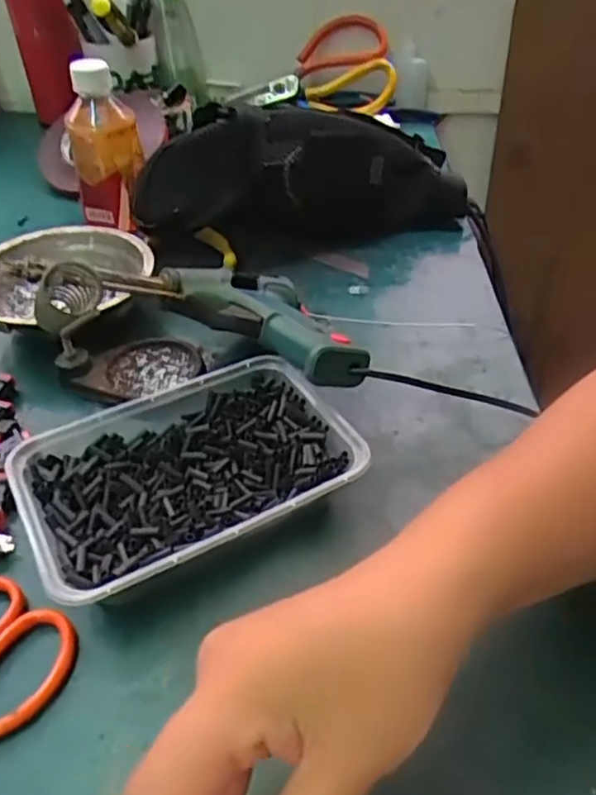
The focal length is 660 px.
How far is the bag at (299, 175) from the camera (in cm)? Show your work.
Opposite edges: (140, 171), (467, 185)
Physical size ≈ 27.3 cm
Size in the image = √((467 - 140)² + (185 - 171)²) = 327 px
Distance = focal length × physical size / size in the image = 660 × 27.3 / 327 = 55.1 cm
